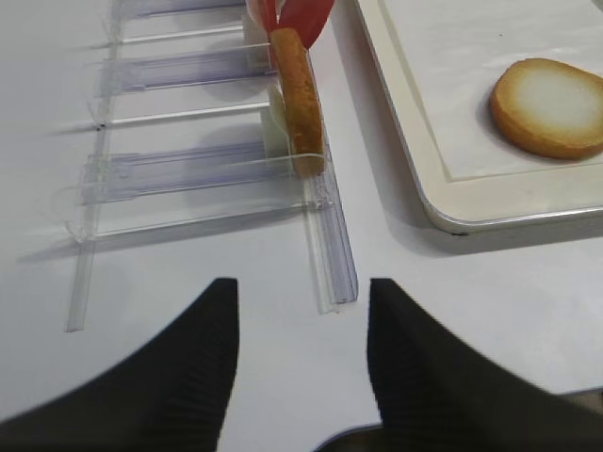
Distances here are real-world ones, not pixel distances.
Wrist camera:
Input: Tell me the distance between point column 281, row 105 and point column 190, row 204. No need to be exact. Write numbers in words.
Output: one hundred five millimetres
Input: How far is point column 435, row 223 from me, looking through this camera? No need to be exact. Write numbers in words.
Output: three hundred seventeen millimetres
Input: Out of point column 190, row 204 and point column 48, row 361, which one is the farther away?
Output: point column 190, row 204
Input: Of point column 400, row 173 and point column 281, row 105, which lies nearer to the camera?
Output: point column 281, row 105
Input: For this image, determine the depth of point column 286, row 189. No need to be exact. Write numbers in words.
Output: three hundred forty-three millimetres
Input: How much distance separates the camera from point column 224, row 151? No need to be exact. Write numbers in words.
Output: three hundred sixty-seven millimetres
